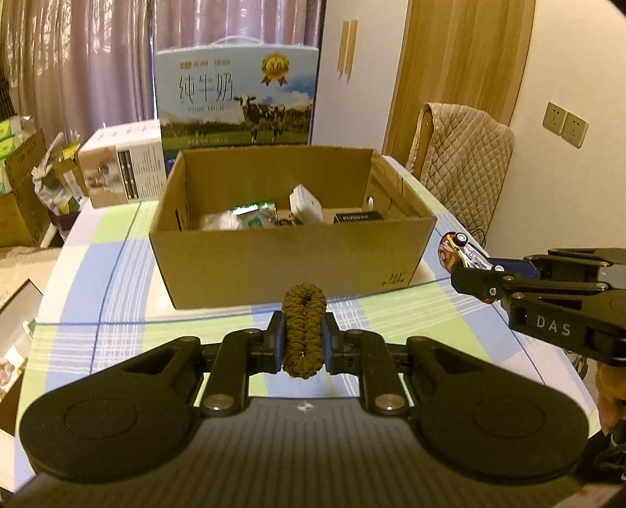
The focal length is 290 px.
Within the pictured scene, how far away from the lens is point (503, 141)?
29.70 inches

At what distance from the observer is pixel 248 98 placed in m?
0.433

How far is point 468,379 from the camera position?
0.062m

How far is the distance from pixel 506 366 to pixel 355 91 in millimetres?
930

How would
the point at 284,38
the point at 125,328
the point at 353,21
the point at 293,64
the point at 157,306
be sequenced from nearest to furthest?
the point at 125,328
the point at 157,306
the point at 293,64
the point at 353,21
the point at 284,38

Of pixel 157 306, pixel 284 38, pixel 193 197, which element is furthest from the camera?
pixel 284 38

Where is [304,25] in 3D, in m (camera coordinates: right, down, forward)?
(-0.001, -1.042, 1.077)

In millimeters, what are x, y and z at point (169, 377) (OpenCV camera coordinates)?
(-36, 34, 66)

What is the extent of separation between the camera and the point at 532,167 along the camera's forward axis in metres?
0.722

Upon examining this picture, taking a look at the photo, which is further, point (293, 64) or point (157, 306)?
point (293, 64)

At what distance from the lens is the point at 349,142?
101.4 centimetres

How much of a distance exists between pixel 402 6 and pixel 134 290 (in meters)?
0.857

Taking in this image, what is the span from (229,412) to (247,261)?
0.257m

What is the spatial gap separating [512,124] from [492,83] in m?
0.189

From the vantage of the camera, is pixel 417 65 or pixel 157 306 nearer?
pixel 157 306

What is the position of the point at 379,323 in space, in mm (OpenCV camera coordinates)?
(97, 99, 363)

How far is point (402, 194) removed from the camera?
397 mm

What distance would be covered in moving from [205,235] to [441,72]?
756mm

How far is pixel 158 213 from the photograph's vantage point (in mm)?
290

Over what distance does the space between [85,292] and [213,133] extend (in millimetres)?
335

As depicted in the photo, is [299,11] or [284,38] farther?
[284,38]

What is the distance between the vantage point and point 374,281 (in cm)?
38.1

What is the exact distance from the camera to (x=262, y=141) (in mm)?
492
